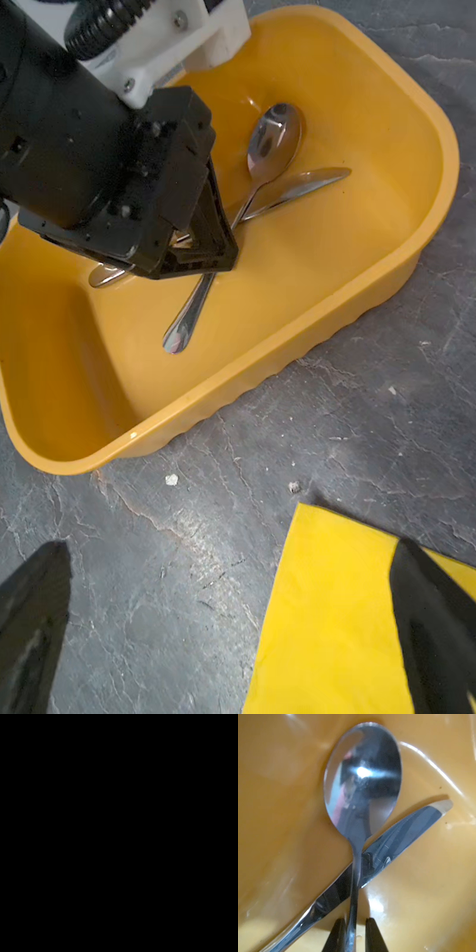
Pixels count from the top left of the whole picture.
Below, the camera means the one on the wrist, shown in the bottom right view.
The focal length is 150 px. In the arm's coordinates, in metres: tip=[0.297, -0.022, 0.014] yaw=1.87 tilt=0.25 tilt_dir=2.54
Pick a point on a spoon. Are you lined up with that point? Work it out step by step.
Spoon: pixel (362, 776)
Where the gripper would land: (353, 928)
Error right in the image ~ 0.004 m
Error up in the image ~ 0.083 m
Image right, in the arm's axes = (cos(yaw), sin(yaw)) = (cos(1.87), sin(1.87)) = (-0.295, 0.956)
Image up, in the arm's axes = (-sin(yaw), cos(yaw)) = (-0.956, -0.295)
Move = error right * image right + error up * image up = 0.004 * (-0.295, 0.956) + 0.083 * (-0.956, -0.295) = (-0.081, -0.021) m
New position = tip + move = (0.297, -0.022) + (-0.081, -0.021) = (0.216, -0.043) m
Length of the move = sqrt((-0.081)**2 + (-0.021)**2) = 0.084 m
Lined up (within 0.02 m)? 0.084 >= 0.02, so no
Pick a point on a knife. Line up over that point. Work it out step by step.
Knife: pixel (399, 833)
Where the gripper would land: (353, 928)
Error right in the image ~ 0.026 m
Error up in the image ~ 0.056 m
Image right, in the arm's axes = (cos(yaw), sin(yaw)) = (cos(1.87), sin(1.87)) = (-0.295, 0.956)
Image up, in the arm's axes = (-sin(yaw), cos(yaw)) = (-0.956, -0.295)
Move = error right * image right + error up * image up = 0.026 * (-0.295, 0.956) + 0.056 * (-0.956, -0.295) = (-0.061, 0.008) m
New position = tip + move = (0.297, -0.022) + (-0.061, 0.008) = (0.236, -0.014) m
Length of the move = sqrt((-0.061)**2 + 0.008**2) = 0.062 m
Lined up before the move (within 0.02 m)? 0.062 >= 0.02, so no
